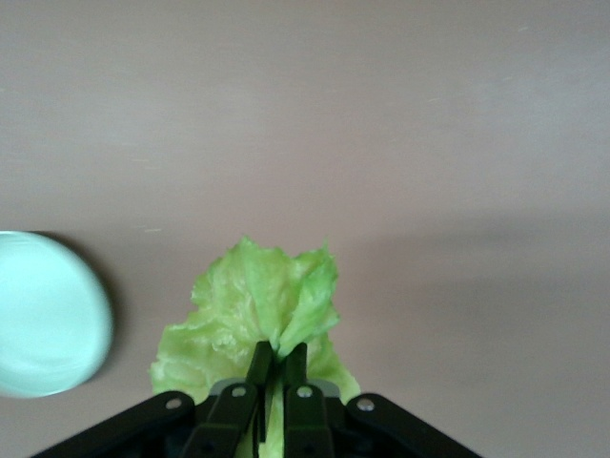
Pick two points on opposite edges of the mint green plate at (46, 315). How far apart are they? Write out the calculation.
Real span ≈ 18.3 cm
Edges: (57, 241), (57, 393)
Apparent span = 393 - 241 = 152 px
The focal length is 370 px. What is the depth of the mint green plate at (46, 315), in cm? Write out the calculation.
Distance = focal length × real span / apparent span = 370 × 18.3 / 152 = 44.5 cm
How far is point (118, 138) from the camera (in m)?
0.396
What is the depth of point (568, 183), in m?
0.377
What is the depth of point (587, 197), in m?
0.379
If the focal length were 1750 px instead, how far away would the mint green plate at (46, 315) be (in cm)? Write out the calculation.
Distance = focal length × real span / apparent span = 1750 × 18.3 / 152 = 210.7 cm
